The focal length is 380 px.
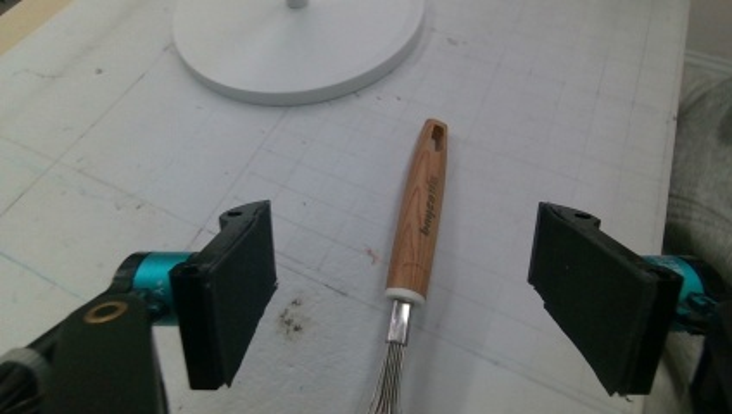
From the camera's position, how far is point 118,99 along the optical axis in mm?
283

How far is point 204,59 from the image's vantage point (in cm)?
28.2

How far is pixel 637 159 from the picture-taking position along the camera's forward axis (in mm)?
237

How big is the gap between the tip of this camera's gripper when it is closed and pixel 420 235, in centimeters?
8.2

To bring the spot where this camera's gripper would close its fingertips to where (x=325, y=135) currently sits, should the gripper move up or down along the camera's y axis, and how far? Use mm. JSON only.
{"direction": "up", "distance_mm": 56}

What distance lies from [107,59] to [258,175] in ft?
0.605

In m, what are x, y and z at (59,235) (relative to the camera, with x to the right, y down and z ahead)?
(-0.189, 0.017, 0.229)

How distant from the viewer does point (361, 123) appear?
0.852 ft

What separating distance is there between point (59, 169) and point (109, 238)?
0.074 meters

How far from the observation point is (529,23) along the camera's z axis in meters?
0.302

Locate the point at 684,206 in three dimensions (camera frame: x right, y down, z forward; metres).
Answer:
(0.190, -0.001, 0.222)

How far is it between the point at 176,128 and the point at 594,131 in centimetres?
28.8

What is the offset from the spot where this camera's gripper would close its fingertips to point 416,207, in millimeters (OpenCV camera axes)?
(18, -7, 88)

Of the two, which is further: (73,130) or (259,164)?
(73,130)

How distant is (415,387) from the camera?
181 mm

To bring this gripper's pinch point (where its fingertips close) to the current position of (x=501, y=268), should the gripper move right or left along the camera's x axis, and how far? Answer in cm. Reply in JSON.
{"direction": "right", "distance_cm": 6.5}

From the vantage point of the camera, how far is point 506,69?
10.96 inches

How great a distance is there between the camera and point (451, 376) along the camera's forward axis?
18.2cm

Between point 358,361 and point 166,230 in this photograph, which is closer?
point 358,361

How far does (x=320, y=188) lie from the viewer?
23.6 centimetres

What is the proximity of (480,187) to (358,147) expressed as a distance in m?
0.083

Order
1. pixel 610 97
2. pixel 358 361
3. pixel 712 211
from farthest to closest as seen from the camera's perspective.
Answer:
1. pixel 610 97
2. pixel 712 211
3. pixel 358 361

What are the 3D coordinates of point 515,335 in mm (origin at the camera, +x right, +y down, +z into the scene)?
(76, 65, 190)

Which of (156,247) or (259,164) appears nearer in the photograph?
(156,247)

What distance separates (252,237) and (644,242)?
0.222m

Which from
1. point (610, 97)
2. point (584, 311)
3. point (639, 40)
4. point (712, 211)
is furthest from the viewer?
point (639, 40)

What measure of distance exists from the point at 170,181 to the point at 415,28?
21.0 cm
